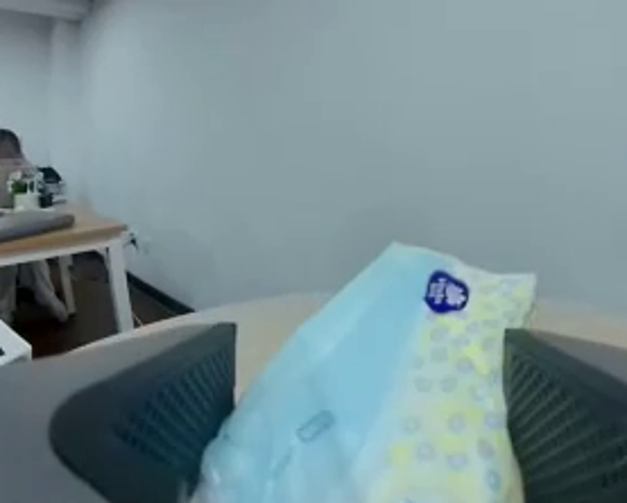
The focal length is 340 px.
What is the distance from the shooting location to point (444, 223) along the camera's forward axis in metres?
1.09

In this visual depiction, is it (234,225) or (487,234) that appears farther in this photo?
(234,225)

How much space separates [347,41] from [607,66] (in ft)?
2.94

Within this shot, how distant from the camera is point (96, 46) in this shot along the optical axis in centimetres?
251.5

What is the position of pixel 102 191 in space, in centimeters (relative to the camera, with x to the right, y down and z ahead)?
(-188.7, -46.0, 284.0)

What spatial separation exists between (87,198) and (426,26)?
3.47 meters

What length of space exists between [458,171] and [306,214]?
661 millimetres

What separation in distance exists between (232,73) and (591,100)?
1521 mm

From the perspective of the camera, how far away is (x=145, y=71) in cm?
202.3

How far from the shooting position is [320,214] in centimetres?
139.4

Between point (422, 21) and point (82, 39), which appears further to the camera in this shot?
point (82, 39)

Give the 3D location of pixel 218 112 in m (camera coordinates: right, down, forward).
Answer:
(-0.503, -0.693, 1.640)

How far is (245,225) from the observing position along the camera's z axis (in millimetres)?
1700

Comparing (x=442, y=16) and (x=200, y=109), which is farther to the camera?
(x=200, y=109)

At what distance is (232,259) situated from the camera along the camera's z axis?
72.17 inches

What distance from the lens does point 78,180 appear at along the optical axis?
336.8 centimetres

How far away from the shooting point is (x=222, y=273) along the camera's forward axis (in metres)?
1.92
